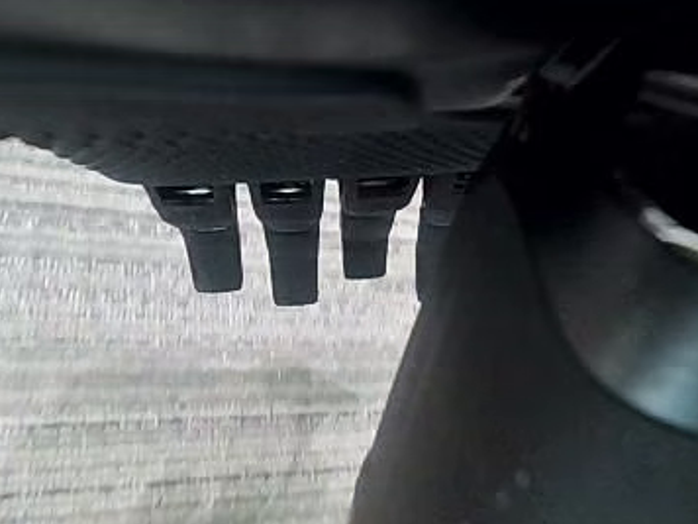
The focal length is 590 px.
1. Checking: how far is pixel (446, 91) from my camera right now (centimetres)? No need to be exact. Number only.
6
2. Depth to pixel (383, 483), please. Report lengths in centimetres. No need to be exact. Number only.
8
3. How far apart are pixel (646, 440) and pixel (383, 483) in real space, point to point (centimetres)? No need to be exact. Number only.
4
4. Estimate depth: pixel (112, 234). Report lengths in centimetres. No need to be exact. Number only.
31
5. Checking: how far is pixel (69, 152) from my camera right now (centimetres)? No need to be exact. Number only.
8
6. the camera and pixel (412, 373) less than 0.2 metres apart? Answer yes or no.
Yes
